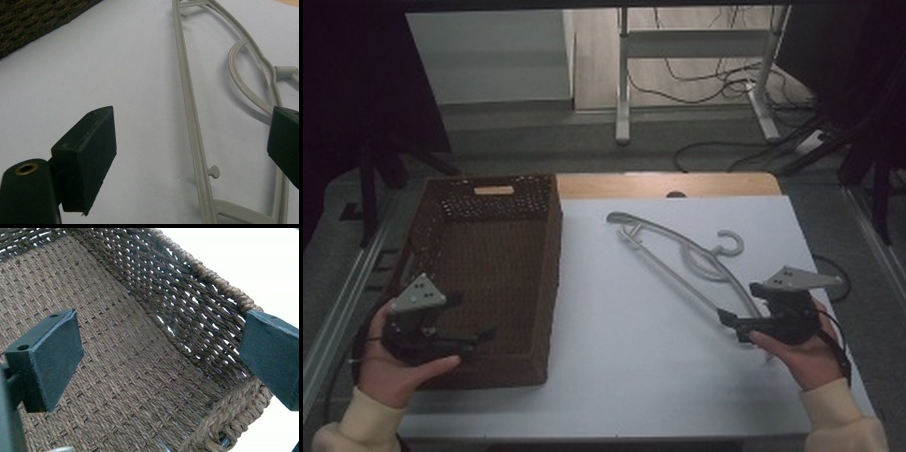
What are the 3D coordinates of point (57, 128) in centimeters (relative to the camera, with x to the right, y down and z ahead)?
(-9.7, 1.7, 24.0)

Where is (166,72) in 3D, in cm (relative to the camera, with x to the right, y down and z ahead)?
(2.2, -5.0, 26.6)

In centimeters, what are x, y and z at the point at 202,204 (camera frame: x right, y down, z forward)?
(4.4, 7.8, 17.6)

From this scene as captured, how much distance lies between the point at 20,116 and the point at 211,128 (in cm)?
21.1

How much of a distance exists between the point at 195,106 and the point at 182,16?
17.0 centimetres

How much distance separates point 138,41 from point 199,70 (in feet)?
0.330

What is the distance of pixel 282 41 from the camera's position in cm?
27.3

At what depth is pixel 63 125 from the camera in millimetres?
241

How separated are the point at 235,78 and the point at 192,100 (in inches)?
2.35

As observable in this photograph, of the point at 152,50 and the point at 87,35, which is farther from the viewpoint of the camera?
the point at 87,35

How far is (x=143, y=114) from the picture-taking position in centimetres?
23.6

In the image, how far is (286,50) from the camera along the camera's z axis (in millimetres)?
263

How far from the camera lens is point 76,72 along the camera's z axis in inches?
11.19

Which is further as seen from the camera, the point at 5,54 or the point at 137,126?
the point at 5,54

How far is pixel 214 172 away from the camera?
0.191 m

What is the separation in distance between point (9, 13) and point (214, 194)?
326 mm

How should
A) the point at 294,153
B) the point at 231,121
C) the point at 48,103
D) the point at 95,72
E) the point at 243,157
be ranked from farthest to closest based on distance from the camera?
the point at 95,72 → the point at 48,103 → the point at 231,121 → the point at 243,157 → the point at 294,153

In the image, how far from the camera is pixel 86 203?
7.4 centimetres

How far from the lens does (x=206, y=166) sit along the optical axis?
7.69 inches

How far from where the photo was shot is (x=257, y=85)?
238 millimetres

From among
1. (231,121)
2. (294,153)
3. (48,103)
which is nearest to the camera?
(294,153)

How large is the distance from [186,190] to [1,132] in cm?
20.4

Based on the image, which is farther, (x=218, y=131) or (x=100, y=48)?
(x=100, y=48)
